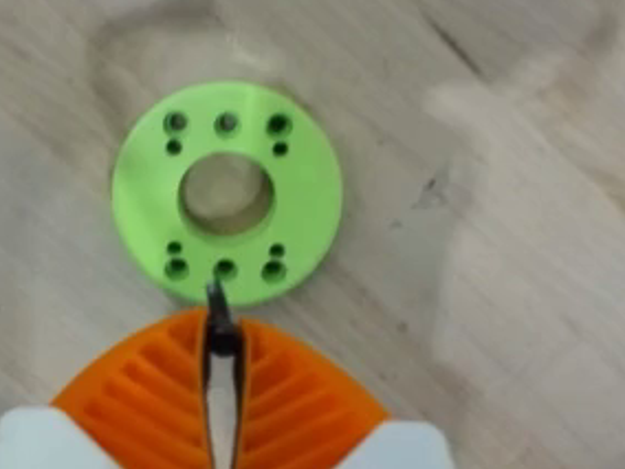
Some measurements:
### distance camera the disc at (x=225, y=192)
12.7 inches

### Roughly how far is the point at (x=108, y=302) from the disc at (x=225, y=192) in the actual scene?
2.8 inches

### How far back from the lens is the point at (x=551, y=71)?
12.8 inches

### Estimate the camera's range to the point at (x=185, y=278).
12.6 inches

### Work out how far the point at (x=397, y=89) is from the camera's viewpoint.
12.6 inches

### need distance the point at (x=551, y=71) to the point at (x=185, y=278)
6.3 inches

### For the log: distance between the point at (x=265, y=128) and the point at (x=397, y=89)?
2.2 inches

